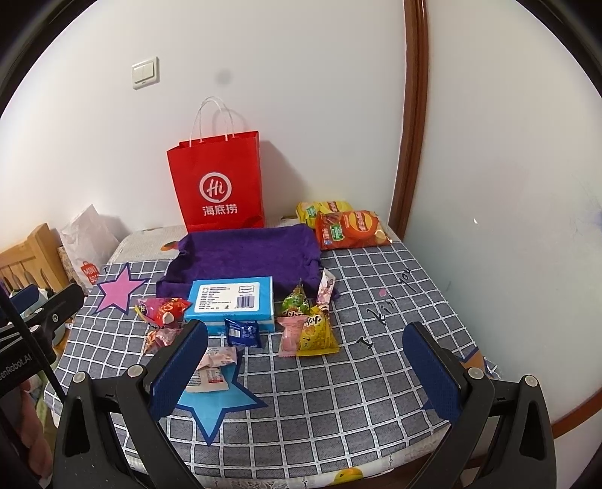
the surface at [464, 364] z-depth ... 310 mm
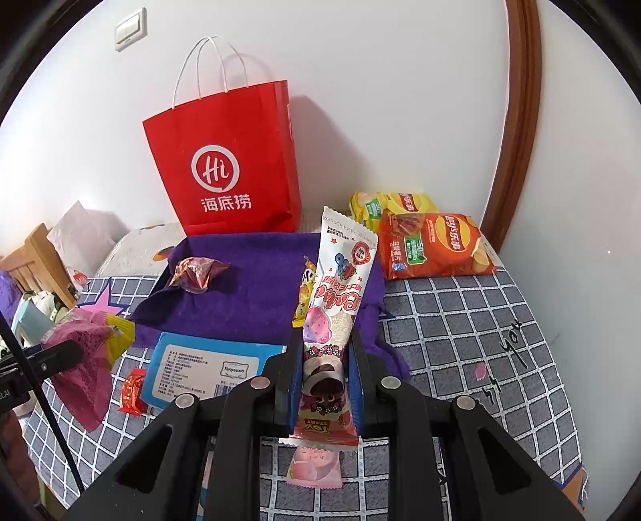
the surface at [179, 354] z-depth ... 214 mm
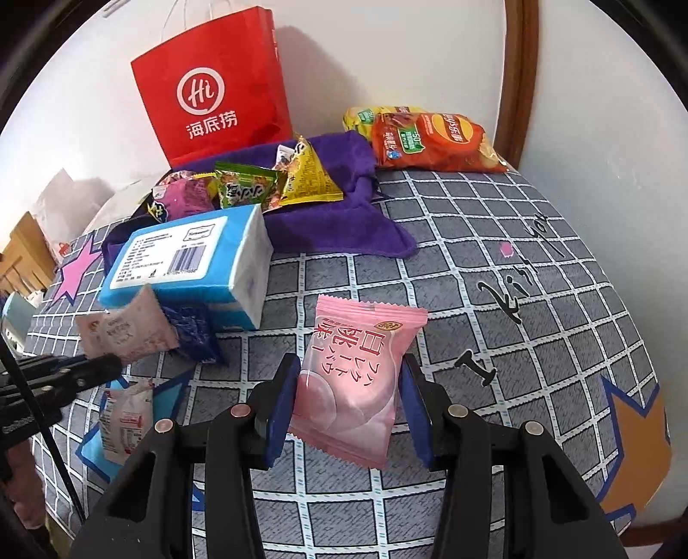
the surface at [336, 102] z-depth ... 412 mm
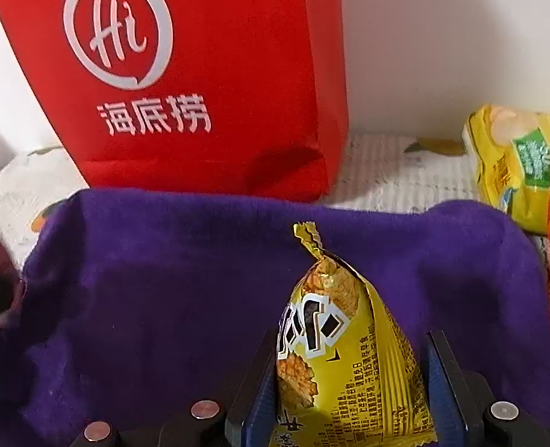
the surface at [87, 142] z-depth ... 265 mm
